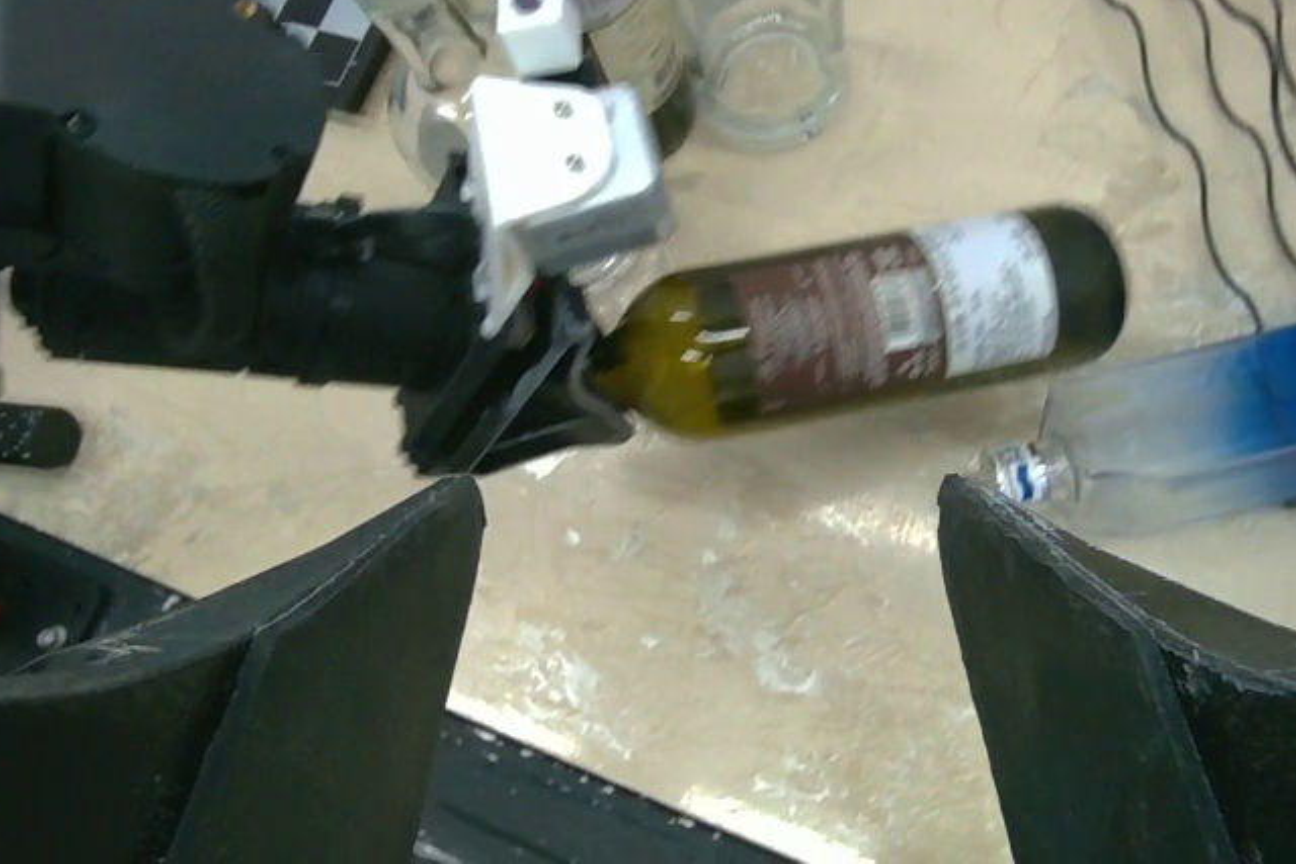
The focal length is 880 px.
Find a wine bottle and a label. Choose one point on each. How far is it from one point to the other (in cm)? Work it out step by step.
Wine bottle: at (758, 342), depth ~ 33.9 cm
Label: at (926, 306), depth ~ 34.4 cm
Gap in the image plane ~ 6.8 cm
Depth gap = 34.4 - 33.9 = 0.5 cm
Total distance = sqrt(gap in the image plane**2 + depth gap**2) = sqrt(6.8**2 + 0.5**2) = 6.8 cm
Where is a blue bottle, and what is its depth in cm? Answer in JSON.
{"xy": [1248, 423], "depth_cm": 37.8}
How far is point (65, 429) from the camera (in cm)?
54.5
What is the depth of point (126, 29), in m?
0.181
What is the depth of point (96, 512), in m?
0.540
